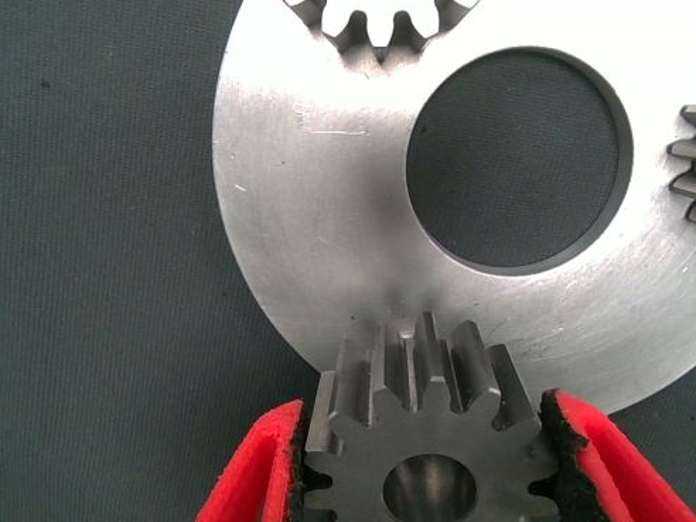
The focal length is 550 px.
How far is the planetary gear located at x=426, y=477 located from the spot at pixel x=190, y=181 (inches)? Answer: 3.4 inches
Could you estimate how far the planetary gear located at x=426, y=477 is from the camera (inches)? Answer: 3.7 inches
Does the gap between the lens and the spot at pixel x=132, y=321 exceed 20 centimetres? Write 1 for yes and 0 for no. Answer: 0
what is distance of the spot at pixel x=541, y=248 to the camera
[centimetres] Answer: 13.2 centimetres
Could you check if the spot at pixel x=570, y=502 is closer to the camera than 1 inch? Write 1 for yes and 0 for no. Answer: 0
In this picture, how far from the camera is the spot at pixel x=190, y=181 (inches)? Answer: 5.2 inches
